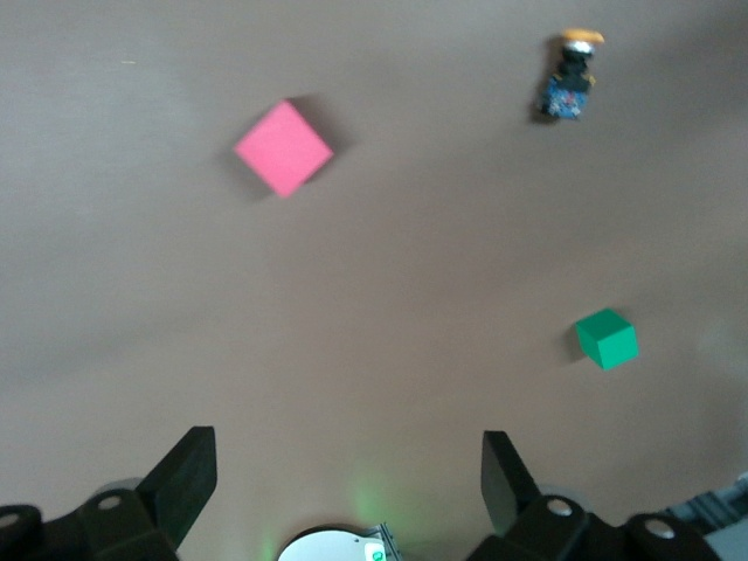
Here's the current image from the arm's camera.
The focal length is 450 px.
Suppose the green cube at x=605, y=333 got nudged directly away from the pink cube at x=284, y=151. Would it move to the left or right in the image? Right
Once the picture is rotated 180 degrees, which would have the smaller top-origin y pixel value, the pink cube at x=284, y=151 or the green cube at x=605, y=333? The green cube
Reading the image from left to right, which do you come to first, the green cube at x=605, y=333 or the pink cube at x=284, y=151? The pink cube
